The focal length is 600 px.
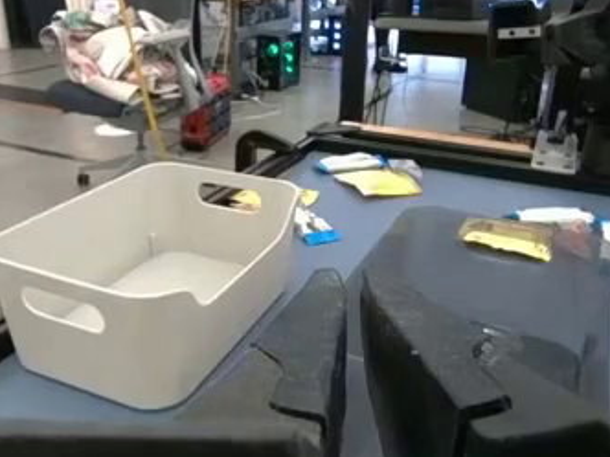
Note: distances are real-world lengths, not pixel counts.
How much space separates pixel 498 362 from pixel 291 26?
5.007 meters

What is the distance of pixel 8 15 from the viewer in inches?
202.35

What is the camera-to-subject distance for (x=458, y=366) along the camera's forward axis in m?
0.069

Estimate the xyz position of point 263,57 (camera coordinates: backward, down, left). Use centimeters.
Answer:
(-462.3, -134.4, 32.8)

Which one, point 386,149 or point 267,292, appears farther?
point 386,149

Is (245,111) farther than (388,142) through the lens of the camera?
Yes

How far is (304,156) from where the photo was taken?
78.4 centimetres

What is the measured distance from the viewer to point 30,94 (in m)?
4.468

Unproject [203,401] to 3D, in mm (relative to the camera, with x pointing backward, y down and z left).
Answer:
(-63, 18, 11)

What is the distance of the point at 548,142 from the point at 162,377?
25.74 inches

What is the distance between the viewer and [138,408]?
350 millimetres

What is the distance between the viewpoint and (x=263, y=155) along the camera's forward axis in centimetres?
78.8

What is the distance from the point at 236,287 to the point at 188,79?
7.973 feet

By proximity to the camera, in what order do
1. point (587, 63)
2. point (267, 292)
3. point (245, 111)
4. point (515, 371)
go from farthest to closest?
point (245, 111) → point (587, 63) → point (267, 292) → point (515, 371)

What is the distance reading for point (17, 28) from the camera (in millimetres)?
5202

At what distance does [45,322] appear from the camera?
1.124 feet

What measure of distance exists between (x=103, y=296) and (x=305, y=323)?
263 millimetres

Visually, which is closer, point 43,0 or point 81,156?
point 81,156

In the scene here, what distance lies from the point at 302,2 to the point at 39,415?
16.130 ft

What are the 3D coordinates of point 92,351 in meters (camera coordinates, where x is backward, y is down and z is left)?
(-0.346, 0.071, 0.123)

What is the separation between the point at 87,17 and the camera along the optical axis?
9.302 feet

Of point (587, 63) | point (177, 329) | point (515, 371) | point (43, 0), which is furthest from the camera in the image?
point (43, 0)

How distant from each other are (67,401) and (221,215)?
205mm
